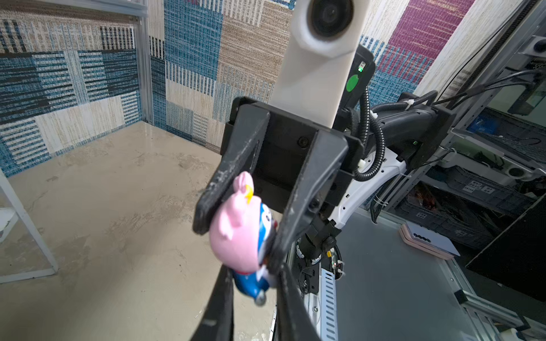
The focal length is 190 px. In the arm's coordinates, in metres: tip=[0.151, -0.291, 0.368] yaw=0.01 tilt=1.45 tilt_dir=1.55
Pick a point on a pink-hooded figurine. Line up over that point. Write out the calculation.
Pink-hooded figurine: at (243, 225)
Spot straight below the gripper: (260, 275)
Error right in the picture ~ -0.015 m
Error up in the picture ~ -0.002 m
Picture right, in the arm's axes = (cos(yaw), sin(yaw)) = (cos(0.01), sin(0.01)) = (1.000, 0.010)
Picture up, in the arm's axes = (-sin(yaw), cos(yaw)) = (-0.010, 1.000)
Move = error right * picture right + error up * picture up = -0.015 * (1.000, 0.010) + (-0.002) * (-0.010, 1.000) = (-0.015, -0.002) m
Target = tip + move = (0.151, -0.291) + (-0.015, -0.002) = (0.136, -0.293) m
Distance to move = sqrt((-0.015)**2 + (-0.002)**2) = 0.015 m
Lined up before the move (within 0.02 m)? 0.015 < 0.02, so yes
